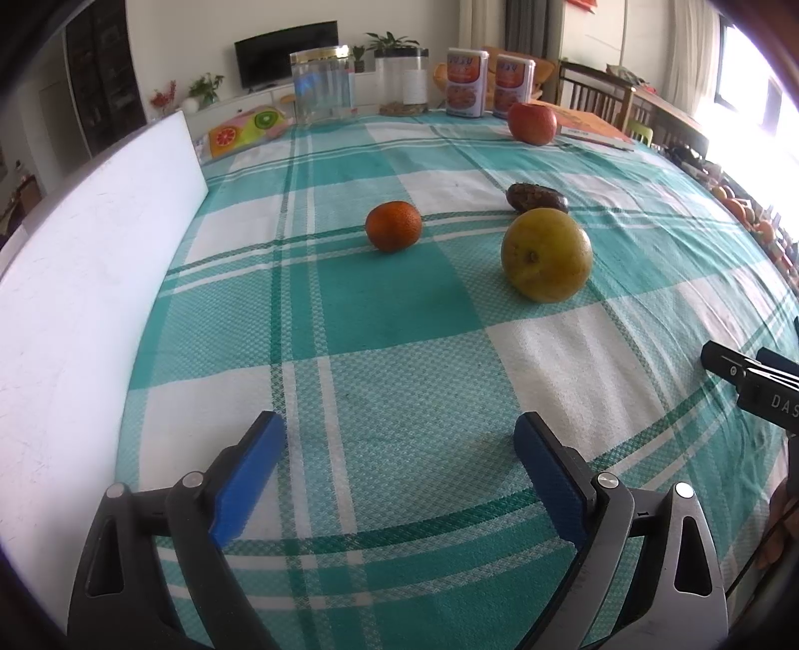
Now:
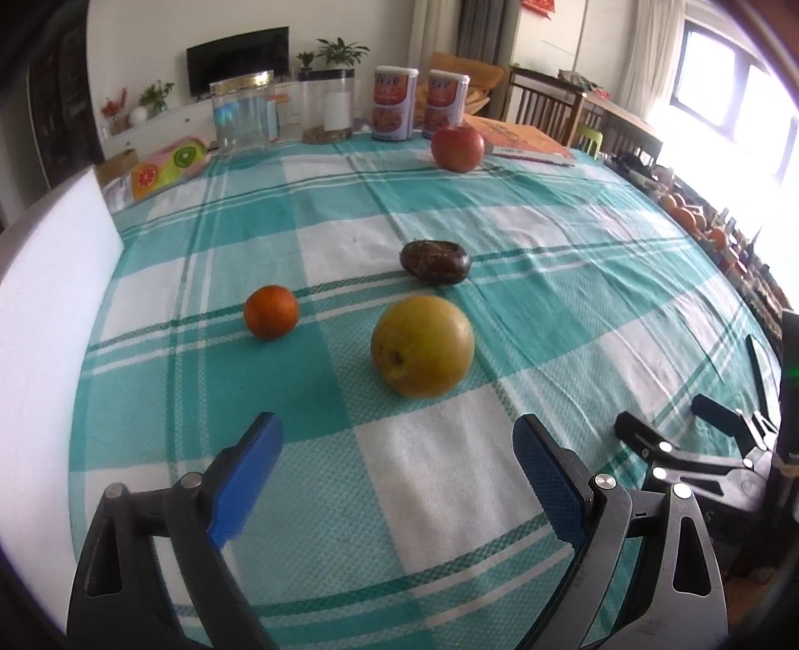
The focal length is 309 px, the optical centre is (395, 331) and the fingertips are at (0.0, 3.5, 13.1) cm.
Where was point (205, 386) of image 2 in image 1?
[319, 292]
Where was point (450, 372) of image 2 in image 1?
[580, 268]
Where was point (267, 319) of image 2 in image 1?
[395, 228]
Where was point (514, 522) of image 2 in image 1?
[637, 427]
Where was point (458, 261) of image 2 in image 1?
[561, 199]
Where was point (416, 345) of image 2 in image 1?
[550, 241]
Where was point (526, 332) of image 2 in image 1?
[618, 269]
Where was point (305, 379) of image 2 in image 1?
[431, 286]
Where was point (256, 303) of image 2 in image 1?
[381, 215]
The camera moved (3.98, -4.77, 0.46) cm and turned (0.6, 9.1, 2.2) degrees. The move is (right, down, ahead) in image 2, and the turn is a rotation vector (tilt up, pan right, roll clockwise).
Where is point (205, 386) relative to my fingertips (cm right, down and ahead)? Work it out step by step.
In image 1: (319, 292)
Lens distortion: too large to triangulate
Estimated depth ≈ 14.7 cm
Right of the camera ≈ -10.6 cm
Down from the camera ≈ 3.1 cm
From the fingertips = (right, down, depth) − fingertips = (-10.6, 3.1, 14.7) − (0.0, 3.5, 13.1) = (-10.6, -0.4, 1.6) cm
Would the fingertips close on that exact spot? no
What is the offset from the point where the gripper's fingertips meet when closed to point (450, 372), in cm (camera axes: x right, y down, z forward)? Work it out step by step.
In image 1: (580, 268)
Lens distortion: too large to triangulate
Estimated depth ≈ 13.2 cm
Right of the camera = (x − centre x) × depth ÷ focal length = (450 − 395) × 13.2 ÷ 309 = 2.3 cm
Down from the camera = (y − centre y) × depth ÷ focal length = (372 − 331) × 13.2 ÷ 309 = 1.8 cm
From the fingertips = (right, down, depth) − fingertips = (2.3, 1.8, 13.2) − (0.0, 3.5, 13.1) = (2.3, -1.7, 0.1) cm
Would the fingertips close on that exact spot? maybe
